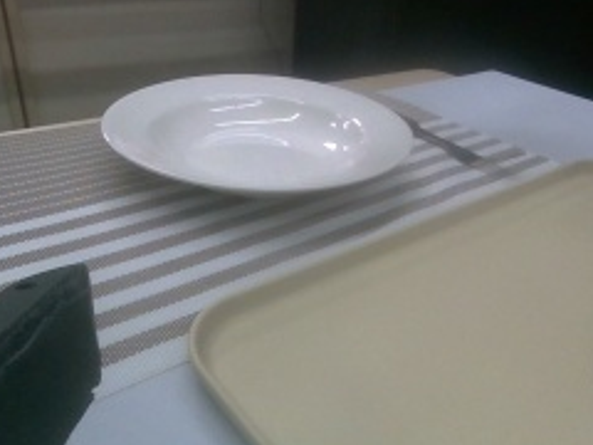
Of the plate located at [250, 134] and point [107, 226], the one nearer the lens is point [107, 226].
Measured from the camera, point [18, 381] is 3 inches away.
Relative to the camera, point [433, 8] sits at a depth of 46 inches.
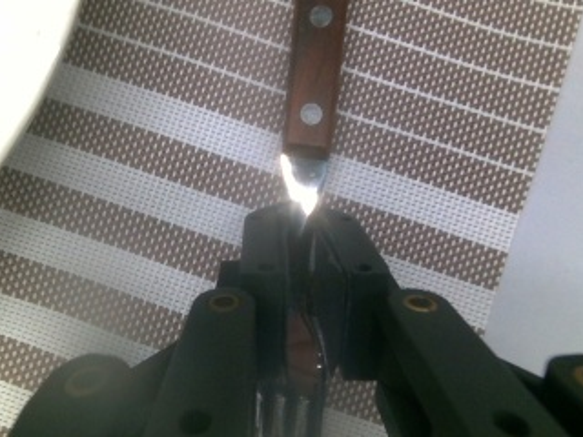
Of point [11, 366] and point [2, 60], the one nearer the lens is point [2, 60].
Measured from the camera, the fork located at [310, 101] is 4 inches away.
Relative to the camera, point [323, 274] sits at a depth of 3 inches.
